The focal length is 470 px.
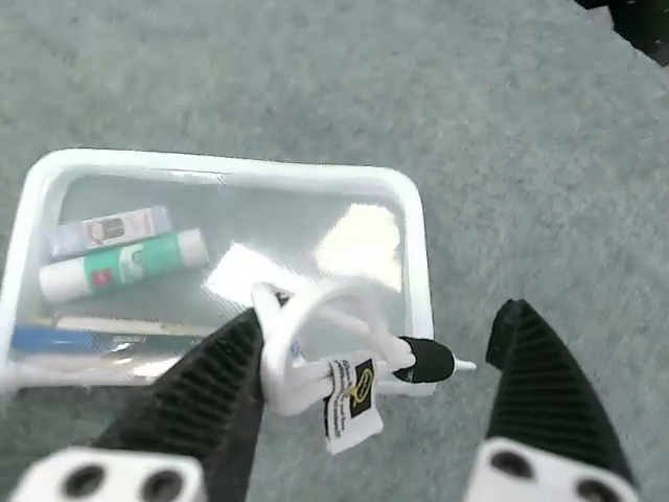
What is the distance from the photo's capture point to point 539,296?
311 mm

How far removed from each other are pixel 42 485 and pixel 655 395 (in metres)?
0.369

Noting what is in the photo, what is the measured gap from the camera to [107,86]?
267mm

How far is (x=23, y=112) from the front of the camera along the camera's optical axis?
25.4cm

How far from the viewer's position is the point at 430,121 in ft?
1.027

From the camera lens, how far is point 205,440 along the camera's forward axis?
8.6 centimetres

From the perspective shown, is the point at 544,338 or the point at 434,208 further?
the point at 434,208

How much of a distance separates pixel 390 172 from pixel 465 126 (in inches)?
2.60

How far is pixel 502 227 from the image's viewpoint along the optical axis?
313mm

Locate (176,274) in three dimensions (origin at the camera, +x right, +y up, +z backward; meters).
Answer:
(-0.083, -0.015, -0.260)

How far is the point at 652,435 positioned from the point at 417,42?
0.306 metres

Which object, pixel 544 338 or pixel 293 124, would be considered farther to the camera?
pixel 293 124

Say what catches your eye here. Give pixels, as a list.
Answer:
- white looped cord [280,357]

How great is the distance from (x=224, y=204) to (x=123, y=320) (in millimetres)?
82

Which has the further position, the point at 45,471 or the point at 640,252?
the point at 640,252

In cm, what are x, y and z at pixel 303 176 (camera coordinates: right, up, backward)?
(-1.5, 4.3, -28.6)

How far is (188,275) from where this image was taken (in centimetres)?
26.2

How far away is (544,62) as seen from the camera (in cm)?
34.1
